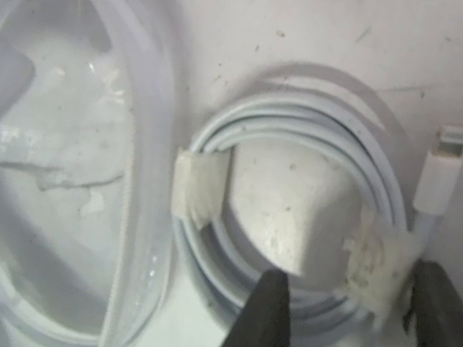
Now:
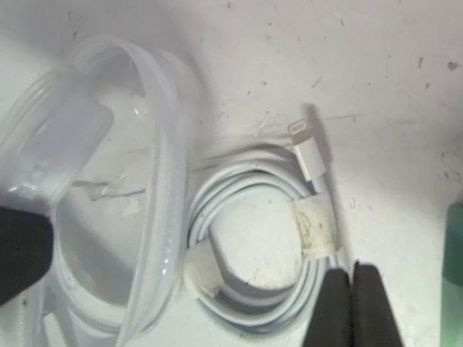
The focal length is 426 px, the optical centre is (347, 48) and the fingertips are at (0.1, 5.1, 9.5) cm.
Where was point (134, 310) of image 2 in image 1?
[112, 335]
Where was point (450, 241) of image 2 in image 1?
out of view
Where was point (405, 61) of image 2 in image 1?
out of view
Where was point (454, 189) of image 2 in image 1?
out of view
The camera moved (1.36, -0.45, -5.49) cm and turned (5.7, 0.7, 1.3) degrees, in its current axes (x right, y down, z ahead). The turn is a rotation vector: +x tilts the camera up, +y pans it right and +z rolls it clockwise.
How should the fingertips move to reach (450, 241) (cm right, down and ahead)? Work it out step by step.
Same point in image 1: out of view, so can't triangulate
Depth ≈ 11.6 cm
Right of the camera ≈ 2.8 cm
Down from the camera ≈ 4.9 cm
Offset = (right, down, depth) - fingertips = (2.8, 4.9, 11.6) - (0.1, 5.1, 9.5) = (2.7, -0.2, 2.1) cm
Between the fingers? no
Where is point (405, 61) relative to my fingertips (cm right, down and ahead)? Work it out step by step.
Same point in image 1: out of view, so can't triangulate
Depth ≈ 14.6 cm
Right of the camera = (x - centre x) · depth / focal length = (405 - 347) · 14.6 / 426 = 2.0 cm
Down from the camera = (y - centre y) · depth / focal length = (61 - 48) · 14.6 / 426 = 0.4 cm
Offset = (right, down, depth) - fingertips = (2.0, 0.4, 14.6) - (0.1, 5.1, 9.5) = (1.9, -4.7, 5.1) cm
Between the fingers? no
